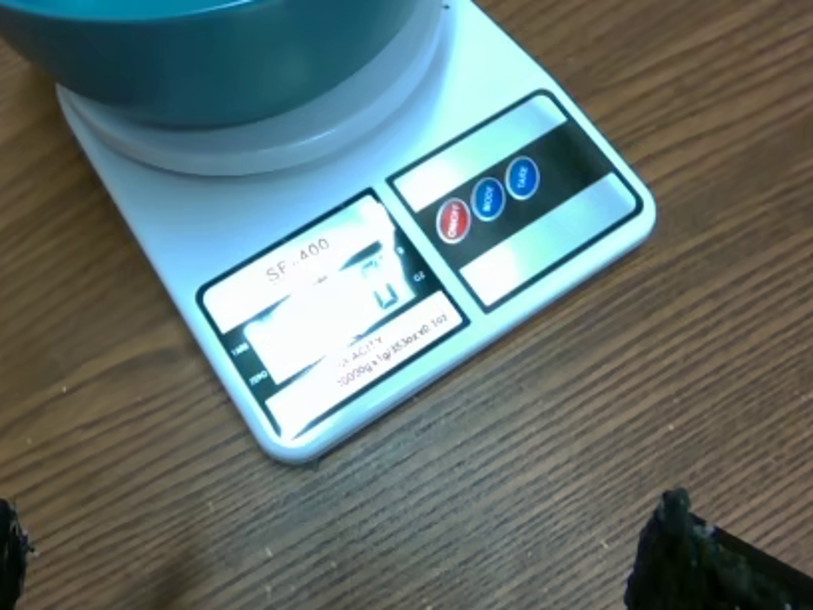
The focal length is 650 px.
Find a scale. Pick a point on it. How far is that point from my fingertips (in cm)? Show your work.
Where the fingertips would meet: at (333, 537), depth ~ 9.5 cm
Scale: at (369, 226), depth ~ 20.9 cm
Ahead = object depth - fingertip depth = 20.9 - 9.5 = 11.4 cm
Right of the fingertips ~ 1.1 cm
Down from the fingertips ~ -6.0 cm
Distance = sqrt(ahead**2 + right**2 + down**2) = sqrt(11.4**2 + 1.1**2 + (-6.0)**2) = 12.9 cm
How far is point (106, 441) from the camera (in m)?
0.208
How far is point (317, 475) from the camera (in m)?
0.200
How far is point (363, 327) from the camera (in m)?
0.199
